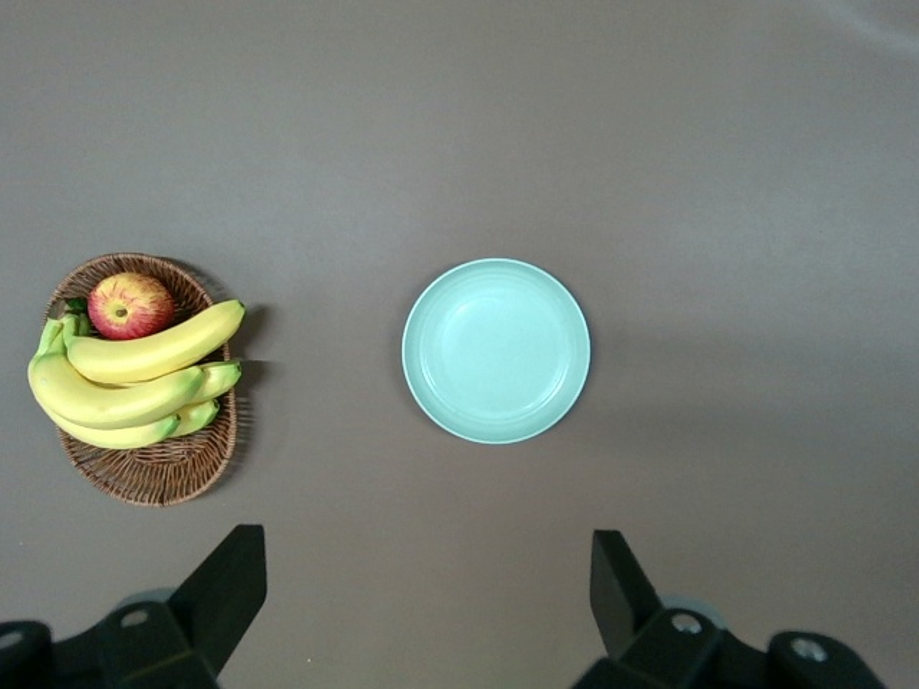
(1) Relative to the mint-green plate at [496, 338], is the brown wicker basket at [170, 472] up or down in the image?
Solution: down
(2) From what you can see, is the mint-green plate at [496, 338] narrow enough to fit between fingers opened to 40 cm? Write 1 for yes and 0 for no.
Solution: 1
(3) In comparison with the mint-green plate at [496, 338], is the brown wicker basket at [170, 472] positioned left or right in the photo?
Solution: left
